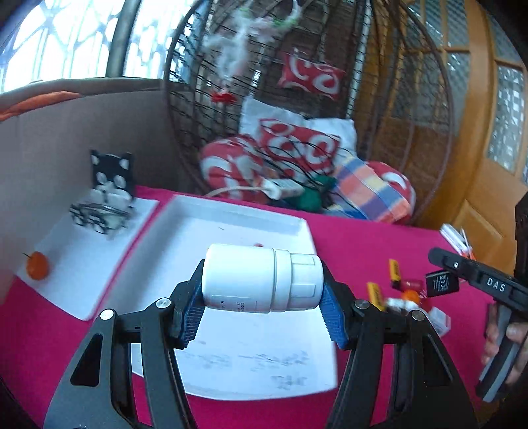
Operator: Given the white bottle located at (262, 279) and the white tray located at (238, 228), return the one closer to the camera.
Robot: the white bottle
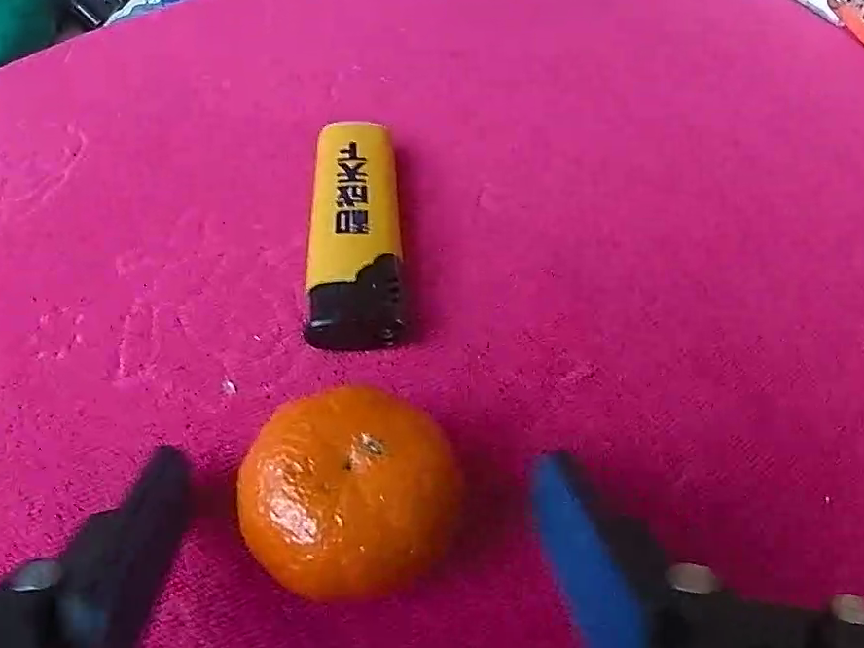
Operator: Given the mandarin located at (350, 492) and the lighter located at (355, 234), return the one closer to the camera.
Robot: the mandarin
